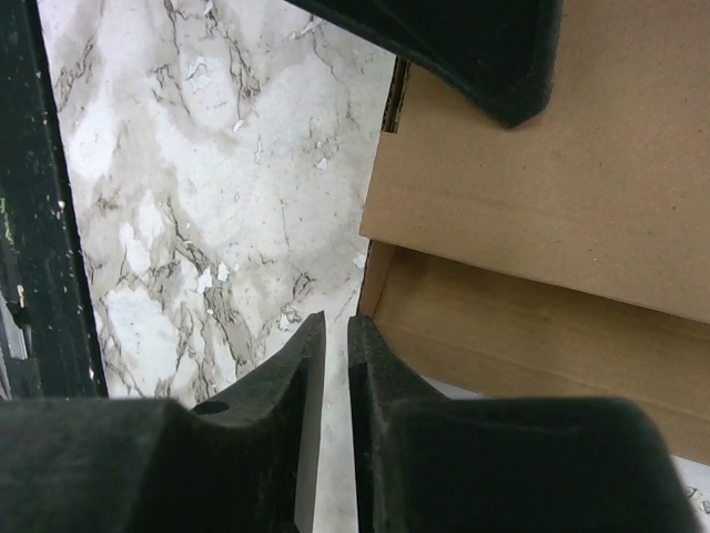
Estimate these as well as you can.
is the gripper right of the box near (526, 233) No.
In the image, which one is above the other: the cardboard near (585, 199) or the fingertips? The cardboard near (585, 199).
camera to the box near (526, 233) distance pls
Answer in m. Roughly 0.116 m.
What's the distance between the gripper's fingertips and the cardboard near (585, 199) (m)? Roughly 0.084 m.
